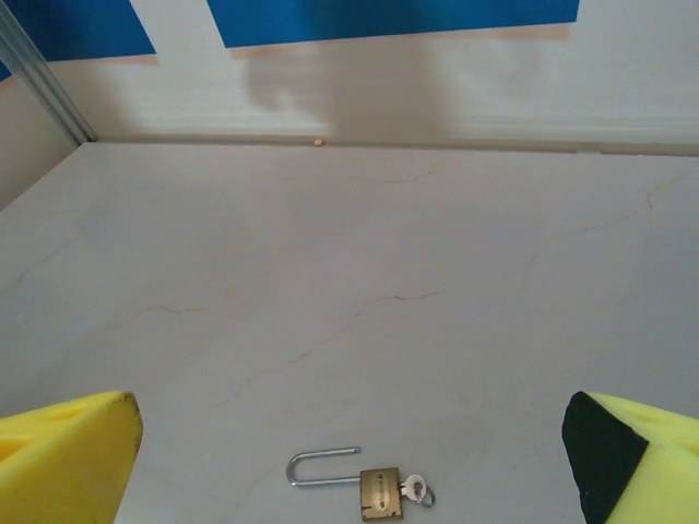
Q1. What's the lateral misalignment of the small silvery key relative to the jaws? Report lengths in cm.
A1. right 4.1

Q2. What is the projected distance from the fingertips to the small silvery key along the approach direction? Report lengths in cm. Just the number.
A2. 11.0

Q3. What planar move lines the claw up with the padlock, no forward motion? Report lengths in cm.
A3. right 1.8 / down 18.2

Q4. Before grasping, in my camera's picture, do I need to go up or down to point straight at the small silvery key?
A4. down

Q5. Suppose you drive the end effector forward by 8cm. Would you still come up short of the padlock? (Y/N)
A5. Y

